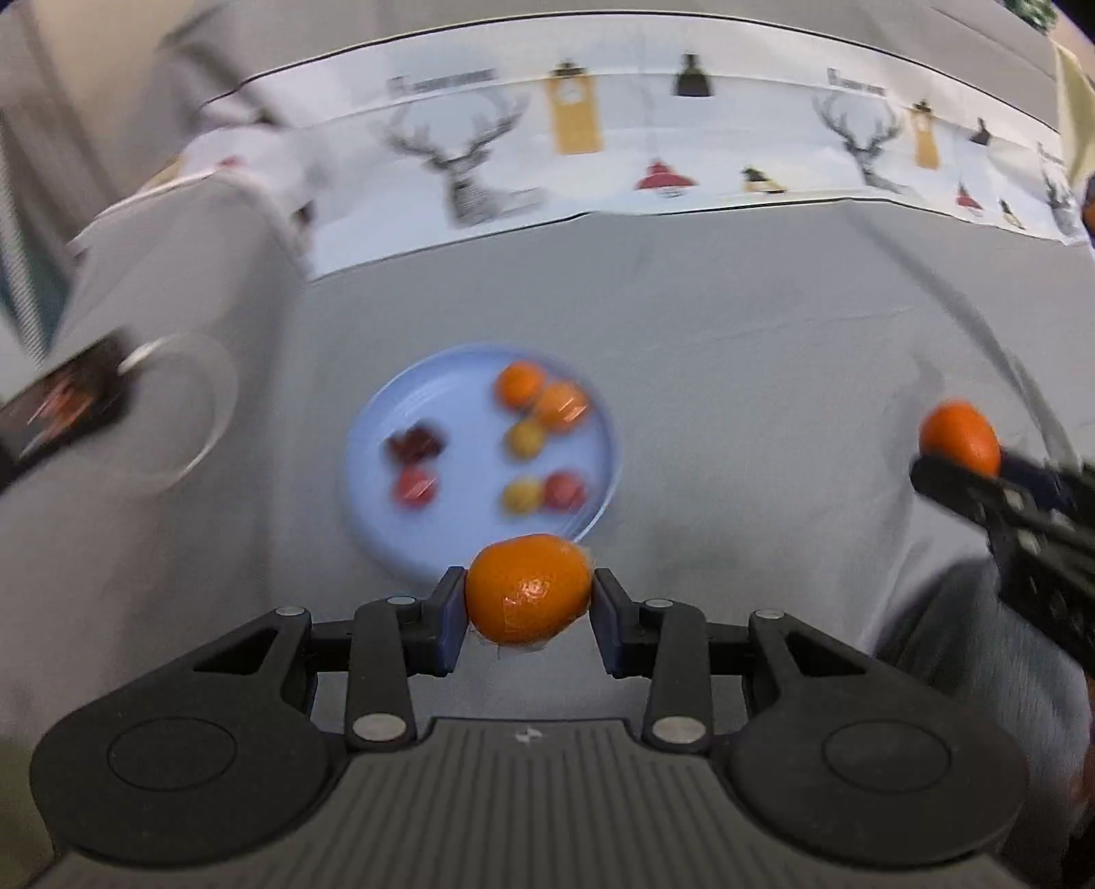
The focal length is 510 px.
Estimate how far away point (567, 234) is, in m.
0.530
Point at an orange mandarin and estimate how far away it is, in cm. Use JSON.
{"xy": [528, 589], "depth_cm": 12.5}
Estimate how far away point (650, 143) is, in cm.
57.1
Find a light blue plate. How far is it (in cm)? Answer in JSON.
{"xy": [369, 466], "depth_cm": 37.1}
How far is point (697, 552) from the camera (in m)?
0.336
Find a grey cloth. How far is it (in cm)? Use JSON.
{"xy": [753, 382], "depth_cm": 41.0}
